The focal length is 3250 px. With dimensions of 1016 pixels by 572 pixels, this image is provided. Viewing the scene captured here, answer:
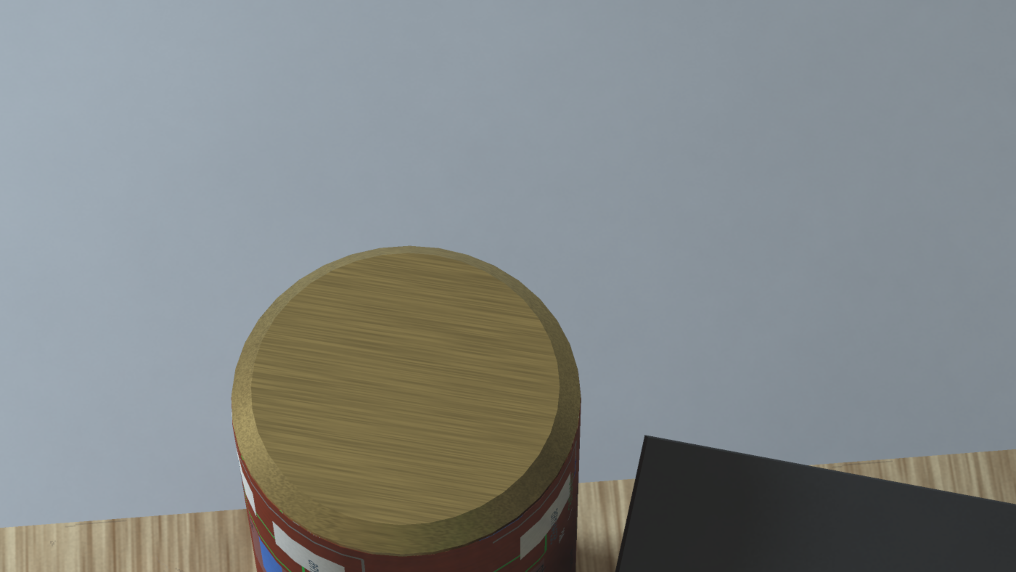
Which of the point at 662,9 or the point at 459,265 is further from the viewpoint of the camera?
the point at 662,9

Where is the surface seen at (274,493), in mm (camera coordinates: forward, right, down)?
(602, -43, 39)

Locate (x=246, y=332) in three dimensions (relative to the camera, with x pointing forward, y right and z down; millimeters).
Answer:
(757, -61, 11)

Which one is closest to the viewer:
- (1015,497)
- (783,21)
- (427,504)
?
(427,504)

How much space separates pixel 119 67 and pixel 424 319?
0.664 feet

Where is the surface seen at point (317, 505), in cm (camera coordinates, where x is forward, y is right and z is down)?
(59.8, -3.5, 4.0)

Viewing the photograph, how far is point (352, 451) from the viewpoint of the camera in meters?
0.603

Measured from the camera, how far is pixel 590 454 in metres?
0.740

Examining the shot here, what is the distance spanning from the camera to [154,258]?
0.767 m

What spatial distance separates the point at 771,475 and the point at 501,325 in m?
0.062

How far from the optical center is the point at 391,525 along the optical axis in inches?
23.46

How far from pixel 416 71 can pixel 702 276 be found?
90 mm

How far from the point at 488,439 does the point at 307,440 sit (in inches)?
1.33

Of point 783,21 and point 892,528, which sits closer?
point 892,528

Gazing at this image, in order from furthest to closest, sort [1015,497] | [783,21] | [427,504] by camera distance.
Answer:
[783,21] > [1015,497] > [427,504]

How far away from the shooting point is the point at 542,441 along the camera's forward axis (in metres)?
0.604

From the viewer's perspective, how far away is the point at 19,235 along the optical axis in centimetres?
77.0

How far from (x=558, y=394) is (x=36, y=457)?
0.580 feet

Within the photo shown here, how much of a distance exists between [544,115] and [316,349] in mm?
186

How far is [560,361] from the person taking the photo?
61.4 centimetres

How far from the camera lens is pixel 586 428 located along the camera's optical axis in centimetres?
74.3

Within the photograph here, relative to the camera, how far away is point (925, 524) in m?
0.627
